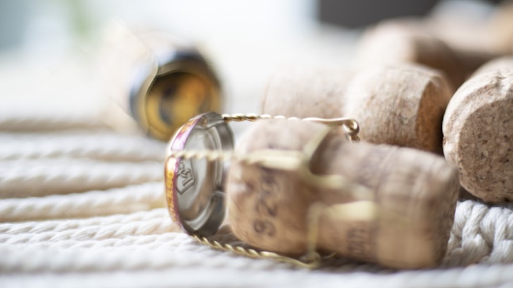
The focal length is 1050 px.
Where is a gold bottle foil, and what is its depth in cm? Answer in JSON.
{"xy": [158, 79], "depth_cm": 27.8}
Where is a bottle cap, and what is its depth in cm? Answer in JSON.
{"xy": [198, 174], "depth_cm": 22.7}
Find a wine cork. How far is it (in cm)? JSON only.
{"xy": [341, 209], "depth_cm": 20.5}
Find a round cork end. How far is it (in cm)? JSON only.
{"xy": [508, 135], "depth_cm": 22.0}
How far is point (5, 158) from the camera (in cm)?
26.1
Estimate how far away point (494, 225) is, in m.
0.223
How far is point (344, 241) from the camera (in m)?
0.208
